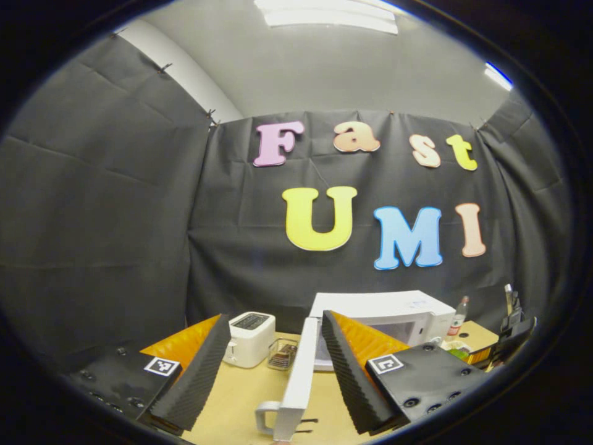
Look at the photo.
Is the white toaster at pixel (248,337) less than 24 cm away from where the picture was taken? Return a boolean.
False

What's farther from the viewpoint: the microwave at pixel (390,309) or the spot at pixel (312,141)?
The spot at pixel (312,141)

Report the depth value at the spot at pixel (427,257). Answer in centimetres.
77.5 cm

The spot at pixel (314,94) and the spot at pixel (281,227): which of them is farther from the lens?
The spot at pixel (314,94)

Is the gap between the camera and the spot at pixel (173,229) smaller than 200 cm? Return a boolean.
True

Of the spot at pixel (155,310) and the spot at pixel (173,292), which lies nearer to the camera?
The spot at pixel (155,310)

